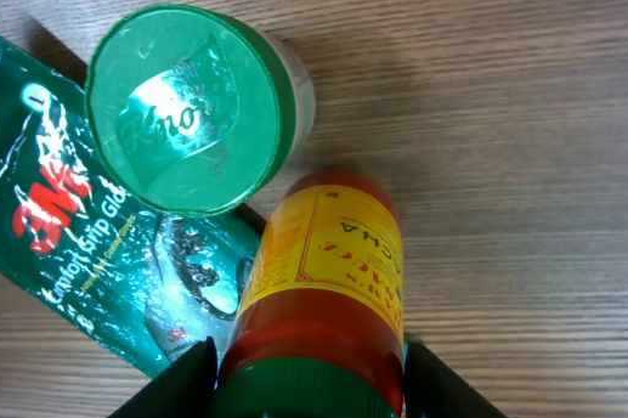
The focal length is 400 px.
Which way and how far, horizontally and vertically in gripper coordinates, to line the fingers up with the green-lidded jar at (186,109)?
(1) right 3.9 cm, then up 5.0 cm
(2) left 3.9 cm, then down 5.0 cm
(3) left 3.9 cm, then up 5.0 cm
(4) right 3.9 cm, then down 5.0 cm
(3)
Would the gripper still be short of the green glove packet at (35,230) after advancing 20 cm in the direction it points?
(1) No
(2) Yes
(1)
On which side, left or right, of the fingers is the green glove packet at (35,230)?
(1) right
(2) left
(2)
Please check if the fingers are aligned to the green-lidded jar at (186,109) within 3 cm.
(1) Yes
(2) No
(2)
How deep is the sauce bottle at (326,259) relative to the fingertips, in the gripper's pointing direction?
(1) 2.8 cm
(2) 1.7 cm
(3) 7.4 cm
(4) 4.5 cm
(2)
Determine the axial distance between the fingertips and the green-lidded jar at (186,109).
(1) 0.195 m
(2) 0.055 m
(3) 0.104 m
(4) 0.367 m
(2)
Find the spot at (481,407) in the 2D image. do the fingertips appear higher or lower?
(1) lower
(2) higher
(2)
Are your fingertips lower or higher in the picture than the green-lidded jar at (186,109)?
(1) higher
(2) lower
(2)
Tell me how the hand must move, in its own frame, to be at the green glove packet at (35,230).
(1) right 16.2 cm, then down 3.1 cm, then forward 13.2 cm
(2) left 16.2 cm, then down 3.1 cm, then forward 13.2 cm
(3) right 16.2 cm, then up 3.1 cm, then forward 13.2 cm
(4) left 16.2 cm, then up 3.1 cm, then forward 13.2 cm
(2)
